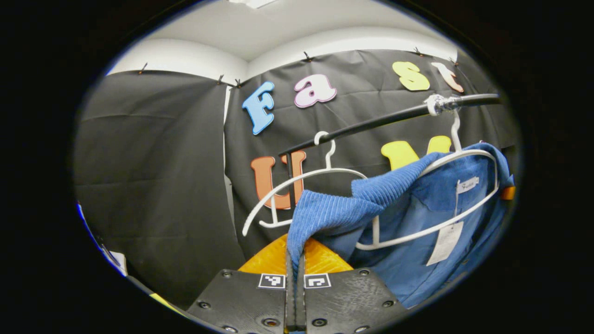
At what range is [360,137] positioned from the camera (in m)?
0.540

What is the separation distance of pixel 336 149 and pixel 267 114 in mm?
395

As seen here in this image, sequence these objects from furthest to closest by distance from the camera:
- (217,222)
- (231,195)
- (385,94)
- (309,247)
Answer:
(231,195) → (217,222) → (385,94) → (309,247)

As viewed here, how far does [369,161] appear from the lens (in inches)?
20.65

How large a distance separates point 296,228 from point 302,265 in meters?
0.040

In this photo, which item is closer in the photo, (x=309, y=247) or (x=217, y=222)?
(x=309, y=247)

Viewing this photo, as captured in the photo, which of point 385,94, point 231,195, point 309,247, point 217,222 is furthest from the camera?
point 231,195

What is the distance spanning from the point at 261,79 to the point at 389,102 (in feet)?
2.413

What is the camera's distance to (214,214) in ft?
2.036

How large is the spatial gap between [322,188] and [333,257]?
1.636 feet

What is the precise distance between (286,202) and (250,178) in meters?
0.235

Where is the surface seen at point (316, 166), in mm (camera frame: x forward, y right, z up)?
(600, 80, 11)

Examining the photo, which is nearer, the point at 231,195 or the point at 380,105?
the point at 380,105

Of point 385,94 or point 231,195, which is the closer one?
point 385,94

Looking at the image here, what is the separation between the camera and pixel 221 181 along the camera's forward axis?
0.697 metres

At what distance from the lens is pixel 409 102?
0.431 m

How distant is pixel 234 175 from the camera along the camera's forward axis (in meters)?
0.743

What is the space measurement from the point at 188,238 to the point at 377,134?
38.16 inches

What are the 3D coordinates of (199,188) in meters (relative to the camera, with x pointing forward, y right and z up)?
(0.596, -0.465, -0.105)

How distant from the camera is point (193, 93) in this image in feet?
1.980

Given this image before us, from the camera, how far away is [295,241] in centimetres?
10.9

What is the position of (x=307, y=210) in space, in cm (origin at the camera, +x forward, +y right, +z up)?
(12.7, 0.9, -4.1)

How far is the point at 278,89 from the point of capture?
0.687 metres
